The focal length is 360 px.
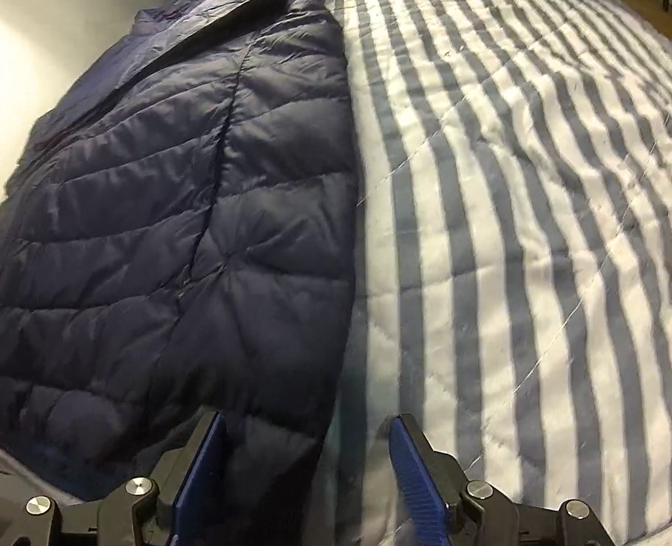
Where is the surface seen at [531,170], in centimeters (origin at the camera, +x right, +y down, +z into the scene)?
(8.9, -4.9, 14.1)

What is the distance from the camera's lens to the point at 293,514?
9.8 cm

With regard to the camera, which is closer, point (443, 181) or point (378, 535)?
point (378, 535)

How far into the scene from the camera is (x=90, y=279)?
17.2 centimetres

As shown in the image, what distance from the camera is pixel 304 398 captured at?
110 mm

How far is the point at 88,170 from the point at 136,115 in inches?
2.27

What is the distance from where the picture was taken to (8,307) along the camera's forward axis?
0.182 m

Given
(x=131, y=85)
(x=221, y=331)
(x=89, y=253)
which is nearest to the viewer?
(x=221, y=331)

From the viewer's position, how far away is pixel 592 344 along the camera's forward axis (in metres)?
0.099

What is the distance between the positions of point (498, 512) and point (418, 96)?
0.644 ft

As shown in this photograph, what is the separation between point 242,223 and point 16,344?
18.2 centimetres

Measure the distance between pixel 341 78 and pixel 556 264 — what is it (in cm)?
15.2

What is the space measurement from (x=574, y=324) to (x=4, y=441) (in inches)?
12.74

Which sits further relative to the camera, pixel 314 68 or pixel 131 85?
pixel 131 85

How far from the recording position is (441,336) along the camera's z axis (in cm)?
11.7

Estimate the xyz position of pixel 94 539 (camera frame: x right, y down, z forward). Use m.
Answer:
(-0.052, 0.057, 0.049)

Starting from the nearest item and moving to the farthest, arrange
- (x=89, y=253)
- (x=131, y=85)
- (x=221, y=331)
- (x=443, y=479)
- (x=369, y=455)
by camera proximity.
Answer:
(x=443, y=479), (x=369, y=455), (x=221, y=331), (x=89, y=253), (x=131, y=85)

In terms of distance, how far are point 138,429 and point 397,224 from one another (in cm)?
13.8

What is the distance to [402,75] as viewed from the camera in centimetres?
19.8

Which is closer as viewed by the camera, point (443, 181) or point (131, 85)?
point (443, 181)

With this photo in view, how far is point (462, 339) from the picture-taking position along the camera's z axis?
4.52 inches

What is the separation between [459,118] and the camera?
168 mm

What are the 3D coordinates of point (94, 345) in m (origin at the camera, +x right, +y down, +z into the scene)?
(-0.117, 0.033, 0.144)
